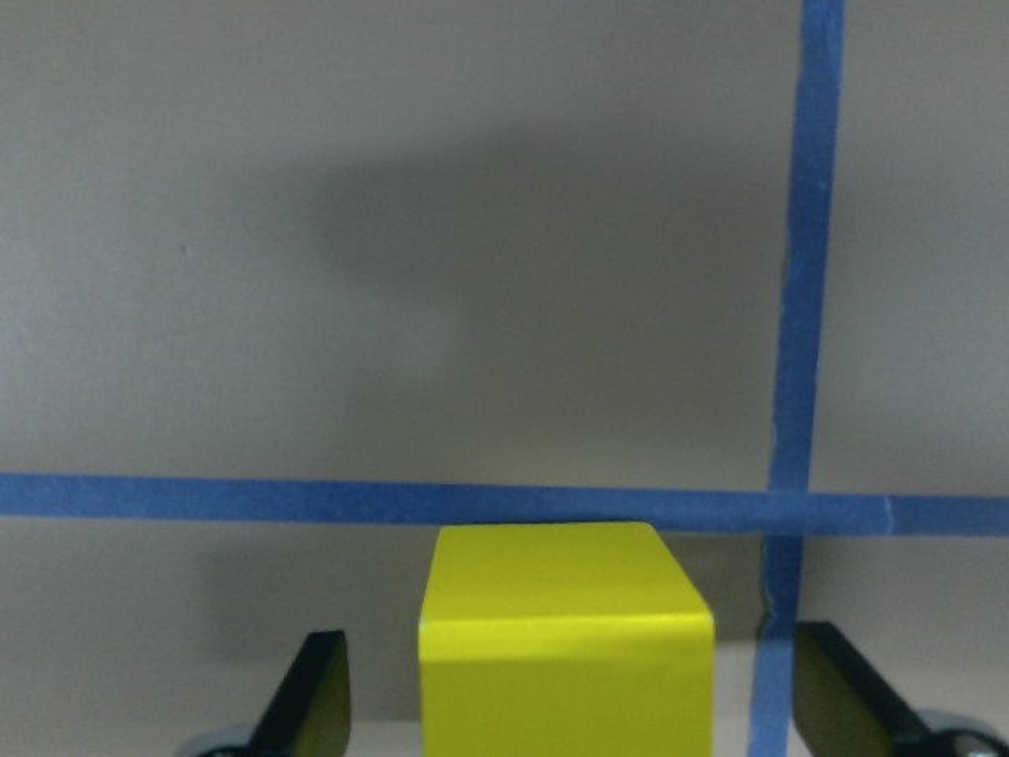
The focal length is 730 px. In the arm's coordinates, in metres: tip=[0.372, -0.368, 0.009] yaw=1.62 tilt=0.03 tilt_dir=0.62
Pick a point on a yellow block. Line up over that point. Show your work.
Yellow block: pixel (566, 633)
Going straight down, the gripper lands at: (560, 618)
Gap right in the image ≈ -0.004 m
Gap up in the image ≈ 0.021 m (measured in the arm's xy plane; from this camera angle, the point appears below the landing spot)
Image right, in the arm's axes = (cos(yaw), sin(yaw)) = (cos(1.62), sin(1.62)) = (-0.049, 0.999)
Image up, in the arm's axes = (-sin(yaw), cos(yaw)) = (-0.999, -0.049)
Move = gap right × image right + gap up × image up = -0.004 × (-0.049, 0.999) + 0.021 × (-0.999, -0.049) = (-0.021, -0.005) m
New position = tip + move = (0.372, -0.368) + (-0.021, -0.005) = (0.351, -0.373) m
Distance to move = √((-0.021)² + (-0.005)²) = 0.022 m
Lined up already (within 0.02 m)? 0.022 ≥ 0.02, so no
